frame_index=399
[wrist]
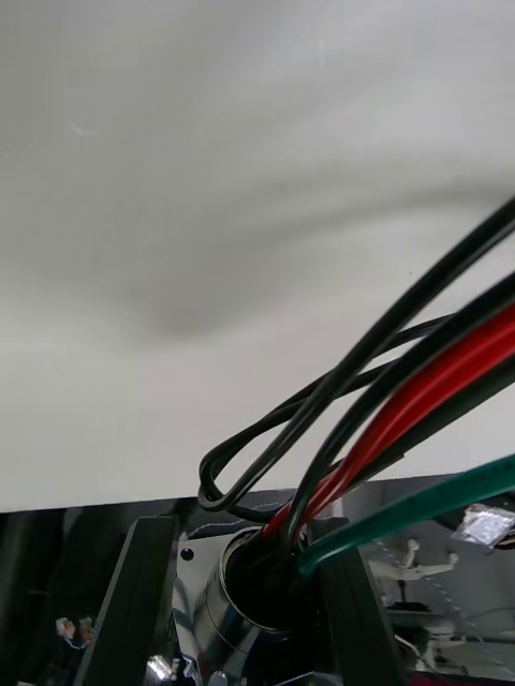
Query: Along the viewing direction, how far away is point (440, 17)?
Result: 8.0 cm from the camera.
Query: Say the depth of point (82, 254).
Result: Roughly 12.4 cm.
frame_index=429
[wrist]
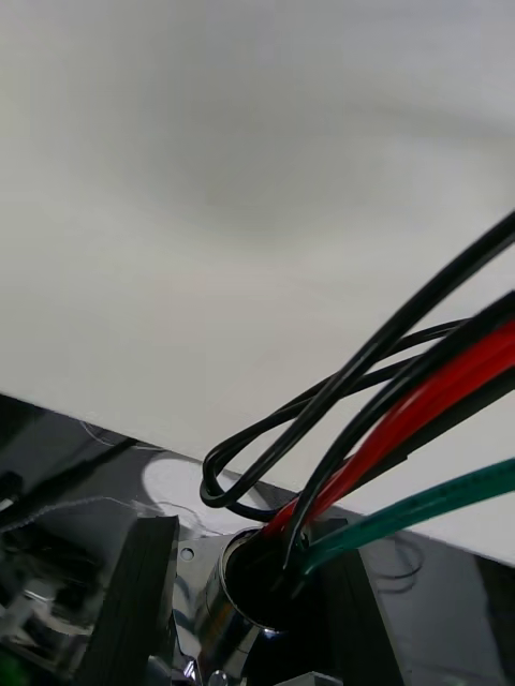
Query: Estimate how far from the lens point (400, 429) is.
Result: I'd estimate 6.9 cm.
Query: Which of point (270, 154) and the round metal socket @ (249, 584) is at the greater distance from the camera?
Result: It would be point (270, 154).
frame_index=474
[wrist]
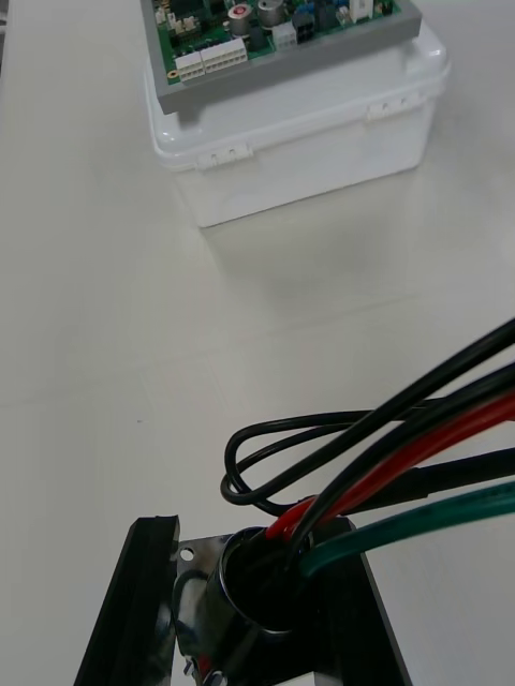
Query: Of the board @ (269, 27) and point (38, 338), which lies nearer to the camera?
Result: The board @ (269, 27) is nearer.
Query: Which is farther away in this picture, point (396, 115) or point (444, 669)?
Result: That's point (396, 115).
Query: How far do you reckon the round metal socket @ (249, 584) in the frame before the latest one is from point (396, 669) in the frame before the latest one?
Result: Just about 3.2 cm.
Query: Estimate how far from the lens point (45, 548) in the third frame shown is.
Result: Maybe 31.7 cm.
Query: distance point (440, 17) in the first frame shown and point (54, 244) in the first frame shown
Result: I'd say 10.9 cm.
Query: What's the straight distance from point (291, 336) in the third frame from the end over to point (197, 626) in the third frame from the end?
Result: Roughly 8.8 cm.
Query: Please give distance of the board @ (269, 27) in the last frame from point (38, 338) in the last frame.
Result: Best guess: 33.3 cm.
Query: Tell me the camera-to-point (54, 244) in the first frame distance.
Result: Roughly 12.2 cm.
